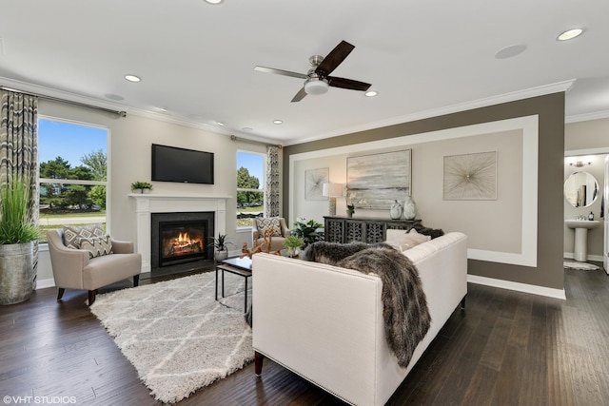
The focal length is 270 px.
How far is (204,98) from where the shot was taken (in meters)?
3.99

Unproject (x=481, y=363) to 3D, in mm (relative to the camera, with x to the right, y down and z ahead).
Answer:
(1355, 1234, 2051)

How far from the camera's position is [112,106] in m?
4.26

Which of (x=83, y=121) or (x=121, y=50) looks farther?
(x=83, y=121)

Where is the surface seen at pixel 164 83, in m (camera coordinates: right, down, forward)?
(-1.83, -1.57, 3.49)

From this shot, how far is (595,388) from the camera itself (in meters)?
1.78

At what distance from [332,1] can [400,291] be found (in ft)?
6.90

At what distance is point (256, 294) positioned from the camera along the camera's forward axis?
1.88 metres

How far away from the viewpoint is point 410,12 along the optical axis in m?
2.13

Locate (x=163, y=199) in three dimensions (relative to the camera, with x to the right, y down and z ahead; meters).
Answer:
(-2.53, -0.07, 4.78)

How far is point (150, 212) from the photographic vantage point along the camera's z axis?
4.65 meters

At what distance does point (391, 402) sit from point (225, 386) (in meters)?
1.07

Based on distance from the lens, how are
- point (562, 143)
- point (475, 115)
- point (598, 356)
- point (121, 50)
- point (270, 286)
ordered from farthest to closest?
point (475, 115) > point (562, 143) > point (121, 50) > point (598, 356) > point (270, 286)

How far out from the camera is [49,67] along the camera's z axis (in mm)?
3109

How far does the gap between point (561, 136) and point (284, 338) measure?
4.16 m

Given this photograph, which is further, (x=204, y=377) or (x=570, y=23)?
(x=570, y=23)

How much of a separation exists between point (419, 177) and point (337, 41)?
2.89 metres

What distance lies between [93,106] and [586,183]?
9173 mm

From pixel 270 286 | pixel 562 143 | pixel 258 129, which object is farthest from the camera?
pixel 258 129

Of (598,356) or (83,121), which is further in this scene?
(83,121)

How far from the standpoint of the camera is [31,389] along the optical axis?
1725mm

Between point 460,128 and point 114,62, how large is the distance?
4705 millimetres

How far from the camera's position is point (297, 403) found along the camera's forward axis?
5.36ft
